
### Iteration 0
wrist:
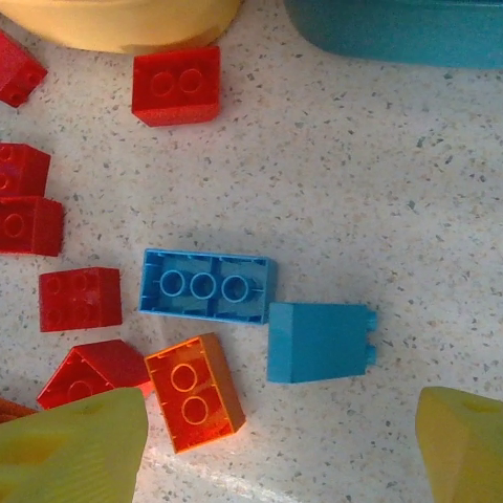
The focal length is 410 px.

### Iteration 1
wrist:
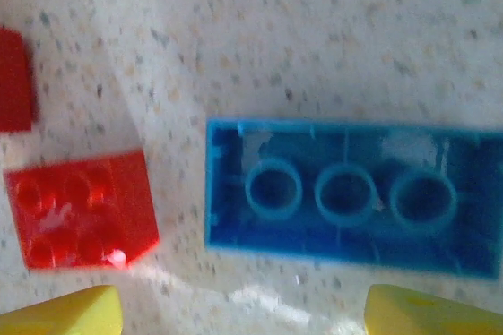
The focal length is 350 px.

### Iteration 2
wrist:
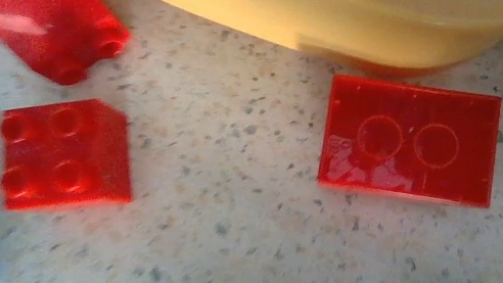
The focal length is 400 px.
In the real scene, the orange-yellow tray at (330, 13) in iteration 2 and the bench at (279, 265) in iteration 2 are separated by 8.1 cm, point to point.
